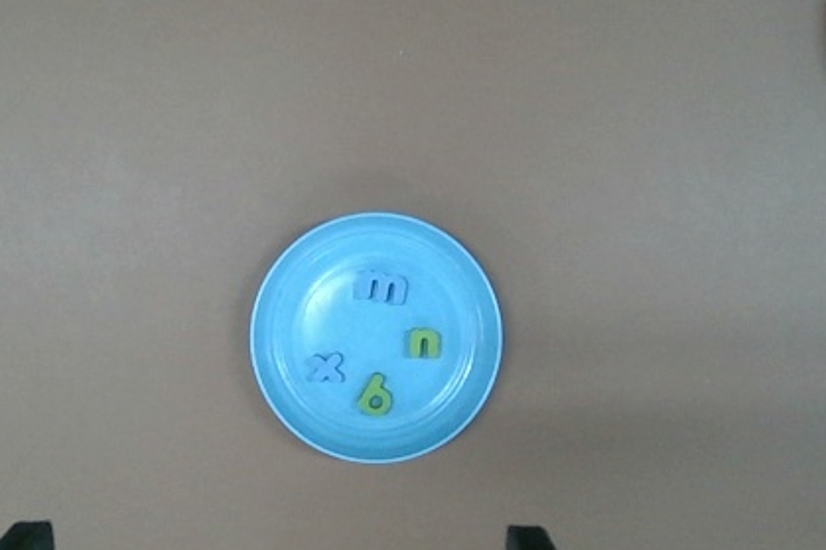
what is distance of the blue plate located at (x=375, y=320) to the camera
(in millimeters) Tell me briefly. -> The distance from the camera to the blue plate located at (x=375, y=320) is 627 millimeters.
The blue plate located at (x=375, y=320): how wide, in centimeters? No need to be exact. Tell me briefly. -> The blue plate located at (x=375, y=320) has a width of 20 centimeters.
